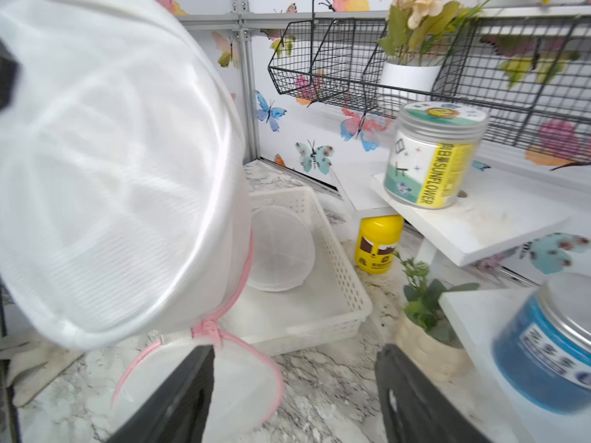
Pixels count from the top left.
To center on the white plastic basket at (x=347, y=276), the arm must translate right.
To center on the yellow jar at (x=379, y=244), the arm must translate right.
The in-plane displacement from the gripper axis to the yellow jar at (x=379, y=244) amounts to 15.5cm right and 14.1cm down.
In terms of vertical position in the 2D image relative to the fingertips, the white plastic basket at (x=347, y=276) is further up.
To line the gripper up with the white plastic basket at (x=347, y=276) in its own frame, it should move 9.6cm right and 18.0cm down.
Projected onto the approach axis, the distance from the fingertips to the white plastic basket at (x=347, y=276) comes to 27.5cm.
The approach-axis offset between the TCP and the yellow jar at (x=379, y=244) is 30.8cm.
